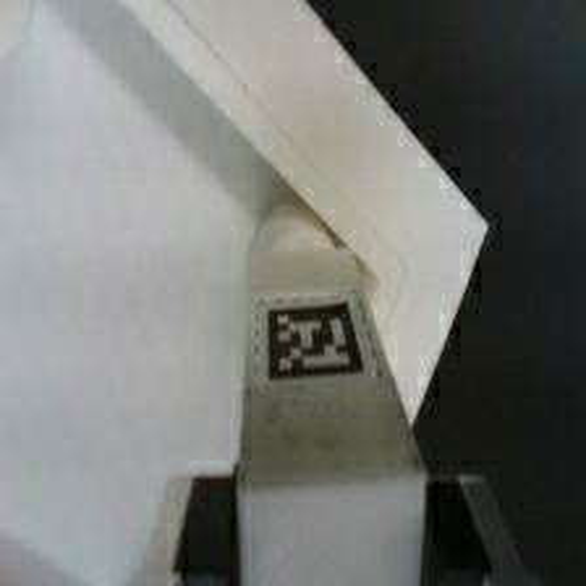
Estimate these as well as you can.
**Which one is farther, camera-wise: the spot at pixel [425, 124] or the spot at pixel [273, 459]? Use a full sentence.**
Comparing the spot at pixel [273, 459] and the spot at pixel [425, 124], the more distant object is the spot at pixel [425, 124].

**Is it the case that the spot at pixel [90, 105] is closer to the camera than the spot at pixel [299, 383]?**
No.

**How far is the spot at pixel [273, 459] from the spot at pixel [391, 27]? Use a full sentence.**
The Euclidean distance from the spot at pixel [273, 459] to the spot at pixel [391, 27] measures 11.4cm.

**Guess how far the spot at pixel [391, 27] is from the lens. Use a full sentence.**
The spot at pixel [391, 27] lies at roughly 15.0cm from the camera.

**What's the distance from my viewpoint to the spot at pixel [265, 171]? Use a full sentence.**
The photo places the spot at pixel [265, 171] at a depth of 15.1cm.

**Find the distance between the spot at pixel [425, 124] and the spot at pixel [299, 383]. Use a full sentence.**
The distance separating the spot at pixel [425, 124] and the spot at pixel [299, 383] is roughly 10.2cm.

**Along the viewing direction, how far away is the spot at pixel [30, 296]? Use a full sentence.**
The camera sees the spot at pixel [30, 296] at a depth of 14.9cm.

